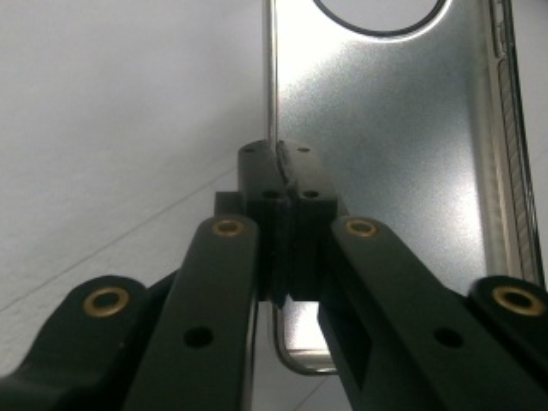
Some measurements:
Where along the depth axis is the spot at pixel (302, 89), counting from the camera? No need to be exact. 0.15m or so.
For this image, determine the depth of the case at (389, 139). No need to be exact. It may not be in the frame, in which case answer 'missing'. I'd say 0.15m.
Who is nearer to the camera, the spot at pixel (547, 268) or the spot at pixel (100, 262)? That would be the spot at pixel (100, 262).
